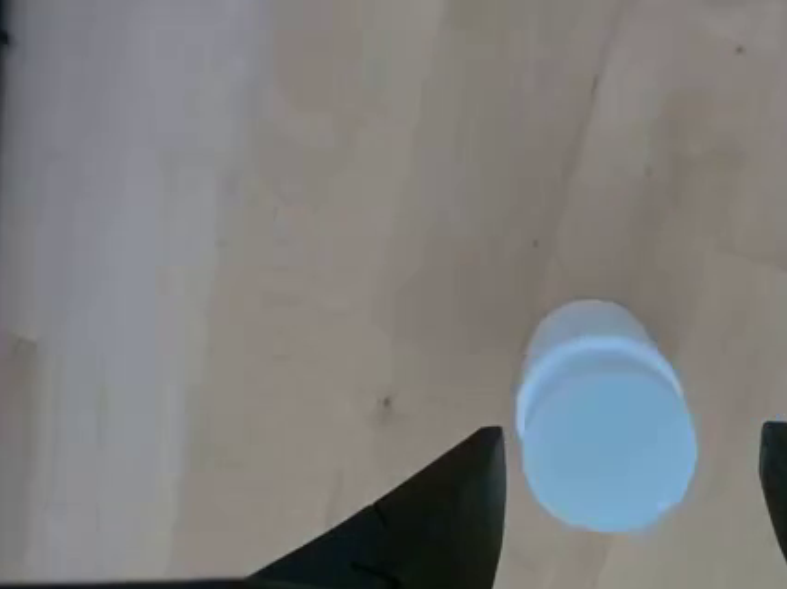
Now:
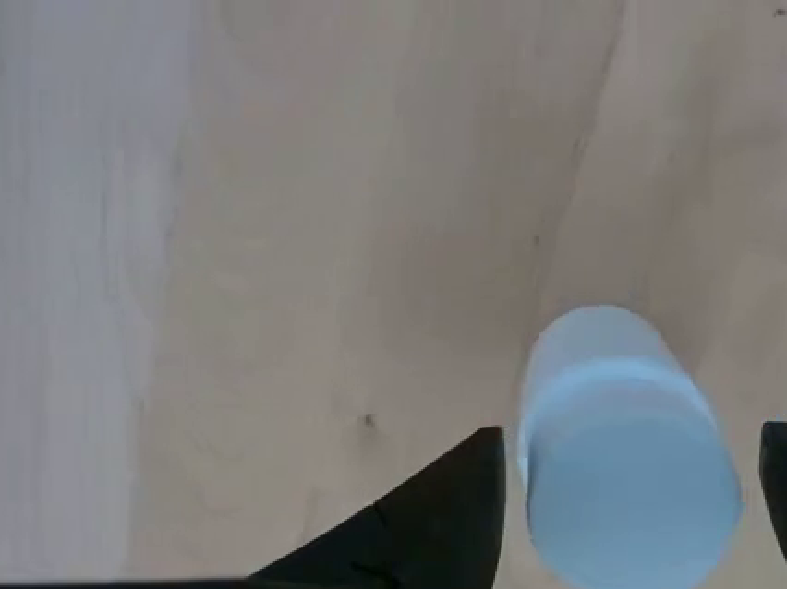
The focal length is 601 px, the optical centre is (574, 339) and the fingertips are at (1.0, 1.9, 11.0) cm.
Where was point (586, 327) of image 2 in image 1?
[576, 314]
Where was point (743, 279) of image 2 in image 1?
[711, 280]
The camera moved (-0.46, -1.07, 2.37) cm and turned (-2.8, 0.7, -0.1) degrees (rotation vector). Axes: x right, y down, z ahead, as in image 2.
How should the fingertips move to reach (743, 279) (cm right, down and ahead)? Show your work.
Same point in image 1: (711, 280)
Lens distortion: small
Without the rotation = (711, 280) rotated by (2.8, -0.7, 0.1) degrees = (704, 251)
Disparity in x = 704 − 743 = -39 px
Pixels from centre = 704 − 574 = 130 px
Depth = (focal length × move right − pixels from centre × move ahead) ÷ disparity = (601 × (-0.46) − 130 × 2.37) ÷ (-39) = (-276.46 − 308.1) ÷ (-39) = -584.56 ÷ (-39) = 15.0 cm
Right of the camera = (x − centre x) × depth ÷ focal length = (743 − 574) × 15.0 ÷ 601 = 4.2 cm
Down from the camera = (y − centre y) × depth ÷ focal length = (279 − 339) × 15.0 ÷ 601 = -1.5 cm
Offset = (right, down, depth) − fingertips = (4.2, -1.5, 15.0) − (1.0, 1.9, 11.0) = (3.2, -3.4, 4.0) cm
Would the fingertips close on that exact spot? no
